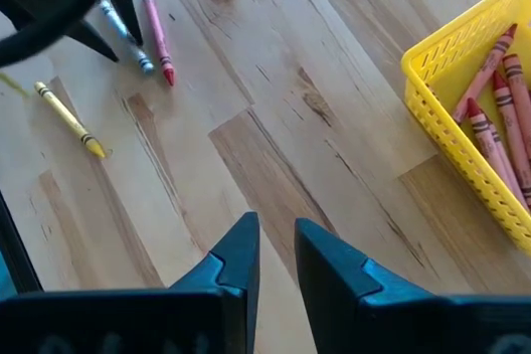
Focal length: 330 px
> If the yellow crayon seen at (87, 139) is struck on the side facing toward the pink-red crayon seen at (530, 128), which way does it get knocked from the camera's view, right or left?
Left.
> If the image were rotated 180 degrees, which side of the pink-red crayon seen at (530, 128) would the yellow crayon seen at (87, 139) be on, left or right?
Right.
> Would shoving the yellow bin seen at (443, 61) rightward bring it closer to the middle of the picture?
No.
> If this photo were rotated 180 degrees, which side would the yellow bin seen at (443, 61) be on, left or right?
Left.
